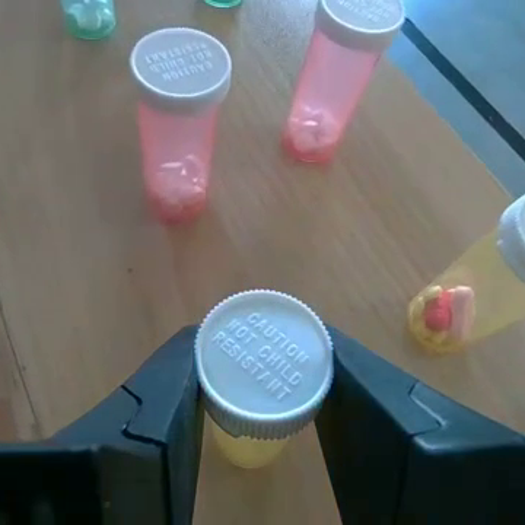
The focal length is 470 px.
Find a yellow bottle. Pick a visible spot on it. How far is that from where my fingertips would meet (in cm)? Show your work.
Where the fingertips would meet: at (261, 343), depth ≈ 10.9 cm
Yellow bottle: at (260, 382), depth ≈ 8.6 cm
Ahead = object depth - fingertip depth = 8.6 - 10.9 = -2.3 cm
Right of the fingertips ≈ -0.2 cm
Down from the fingertips ≈ 0.3 cm
Straight-line distance = √(ahead² + right² + down²) = √((-2.3)² + (-0.2)² + 0.3²) = 2.3 cm
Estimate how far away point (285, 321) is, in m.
0.092
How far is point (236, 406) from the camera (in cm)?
8.4
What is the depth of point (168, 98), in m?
0.115
